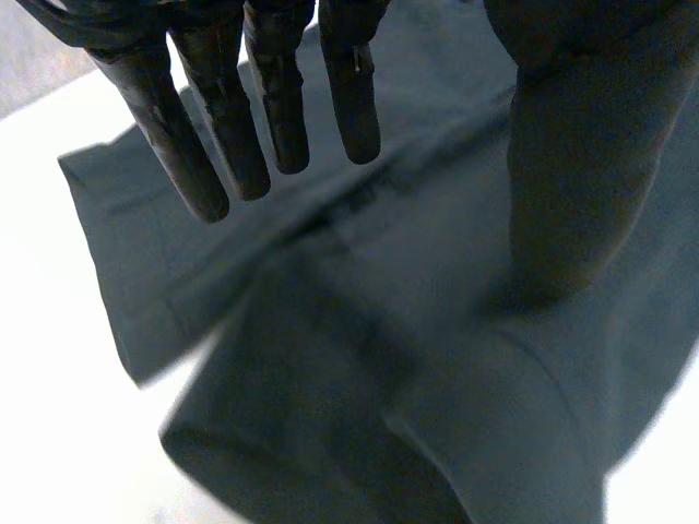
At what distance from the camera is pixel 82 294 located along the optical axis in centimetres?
37.3

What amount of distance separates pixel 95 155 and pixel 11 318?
0.660 ft

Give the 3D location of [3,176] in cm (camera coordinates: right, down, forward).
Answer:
(-38.4, -9.9, 47.0)

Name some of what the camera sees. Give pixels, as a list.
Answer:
- shorts (360, 360)

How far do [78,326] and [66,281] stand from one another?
5.0 centimetres

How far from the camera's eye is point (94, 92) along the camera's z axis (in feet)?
1.799

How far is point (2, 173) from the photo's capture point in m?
0.475

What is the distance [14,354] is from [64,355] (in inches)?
1.58

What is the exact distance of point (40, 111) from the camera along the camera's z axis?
0.541 m

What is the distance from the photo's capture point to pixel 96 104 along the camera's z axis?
1.745ft

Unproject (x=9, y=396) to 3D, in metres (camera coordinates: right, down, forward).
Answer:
(-0.265, 0.102, 0.330)

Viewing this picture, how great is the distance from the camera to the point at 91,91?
0.552 m

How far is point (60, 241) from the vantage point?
1.330ft

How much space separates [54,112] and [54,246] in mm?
238

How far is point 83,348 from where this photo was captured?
0.349 metres
